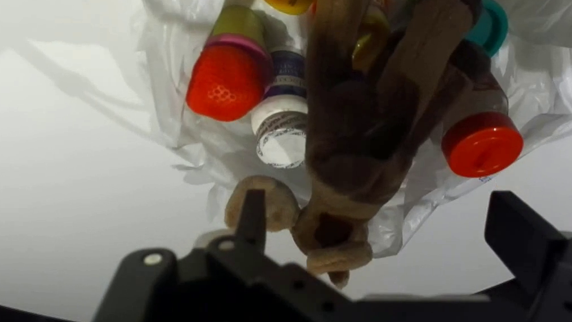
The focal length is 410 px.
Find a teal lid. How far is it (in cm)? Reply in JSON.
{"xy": [487, 35], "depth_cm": 24.7}
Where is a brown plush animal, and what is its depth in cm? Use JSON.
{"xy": [377, 111], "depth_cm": 20.1}
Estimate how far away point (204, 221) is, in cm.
48.1
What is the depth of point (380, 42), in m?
0.243
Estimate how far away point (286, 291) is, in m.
0.089
